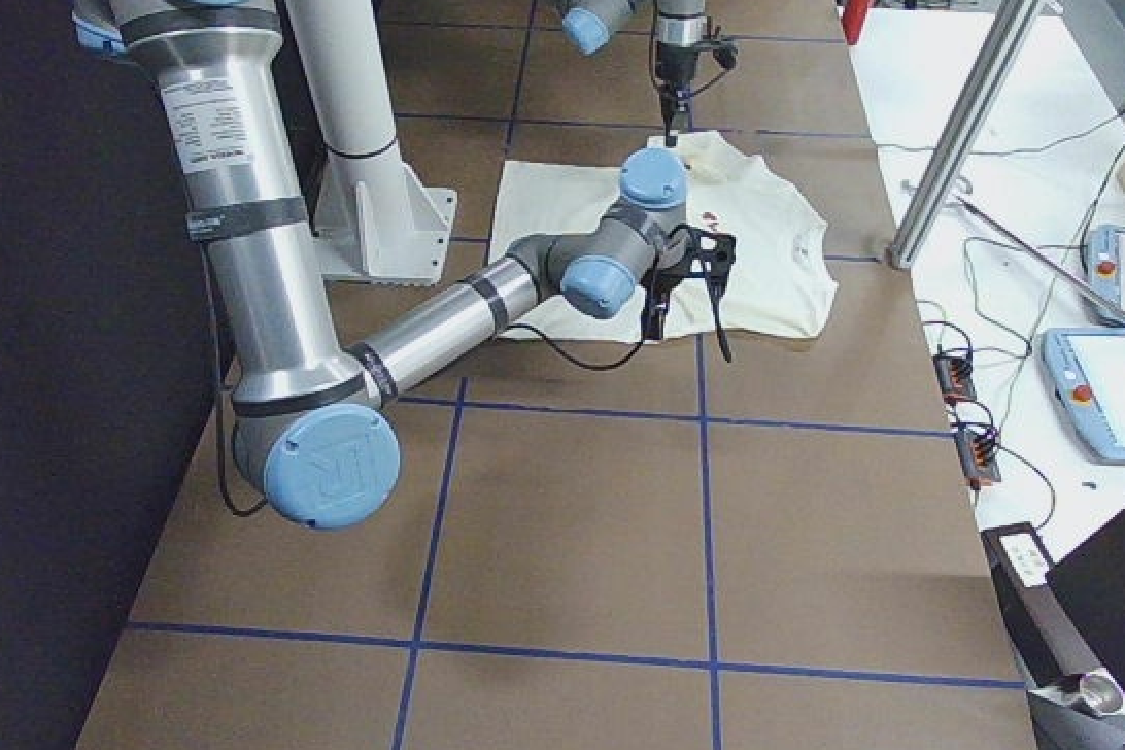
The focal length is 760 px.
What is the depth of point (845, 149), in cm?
164.5
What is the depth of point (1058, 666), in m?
1.06
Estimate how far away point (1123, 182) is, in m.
1.73
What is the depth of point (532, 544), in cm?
110.6
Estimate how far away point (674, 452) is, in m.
1.20
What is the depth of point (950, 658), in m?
1.01
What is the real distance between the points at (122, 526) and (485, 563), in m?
0.53
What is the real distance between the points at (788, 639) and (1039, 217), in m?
1.26
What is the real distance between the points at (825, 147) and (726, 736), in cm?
127.0
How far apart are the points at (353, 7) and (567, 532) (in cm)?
81.5
